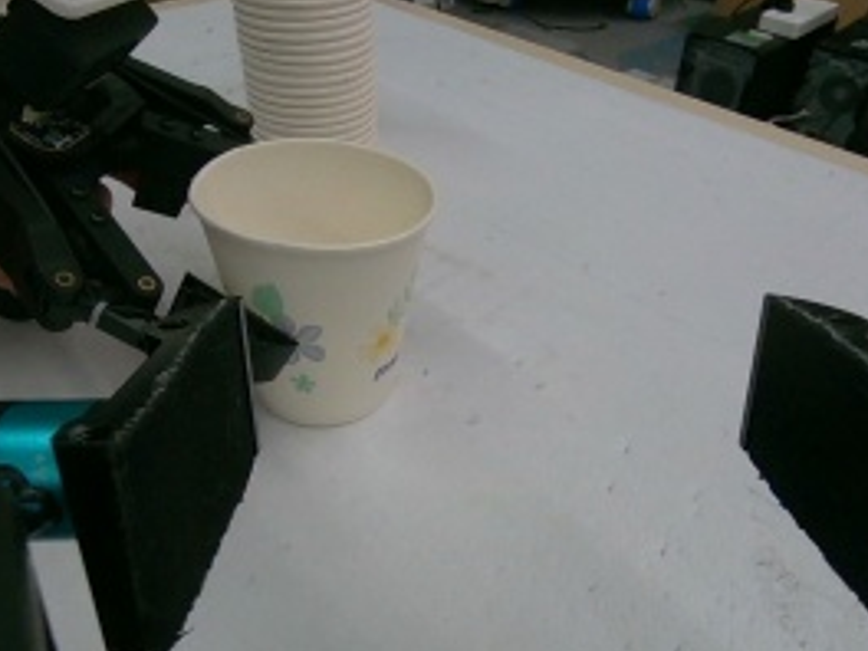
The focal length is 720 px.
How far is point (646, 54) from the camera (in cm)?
251.4
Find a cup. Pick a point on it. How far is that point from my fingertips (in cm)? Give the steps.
Where the fingertips would meet: pixel (499, 422), depth ≈ 11.2 cm
Cup: pixel (313, 208), depth ≈ 25.9 cm
Ahead = object depth - fingertip depth = 25.9 - 11.2 = 14.7 cm
Right of the fingertips ≈ -5.6 cm
Down from the fingertips ≈ -6.9 cm
Distance = √(ahead² + right² + down²) = √(14.7² + (-5.6)² + (-6.9)²) = 17.2 cm
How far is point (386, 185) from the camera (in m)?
0.253
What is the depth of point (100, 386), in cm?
27.0
